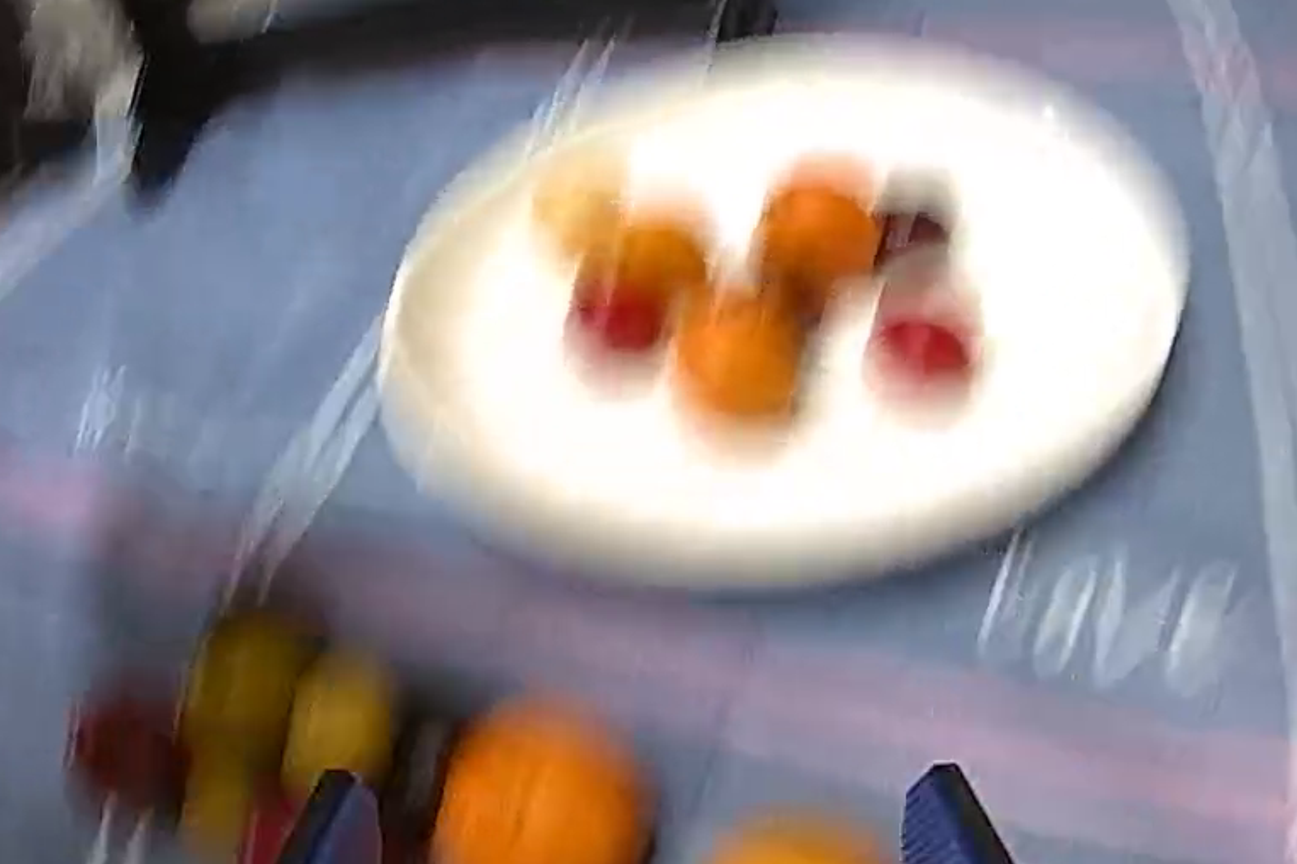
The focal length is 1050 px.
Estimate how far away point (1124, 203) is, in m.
0.311
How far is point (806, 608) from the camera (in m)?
0.270
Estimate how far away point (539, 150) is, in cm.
39.8
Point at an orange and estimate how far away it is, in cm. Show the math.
Location: (544, 795)
Endpoints: (437, 824), (651, 797)
Apparent size = sqrt((651 - 437)^2 + (824 - 797)^2) = 216 px
Real size ≈ 4.7 cm
Distance = focal length * real size / apparent size = 1050 * 4.7 / 216 = 22.8 cm
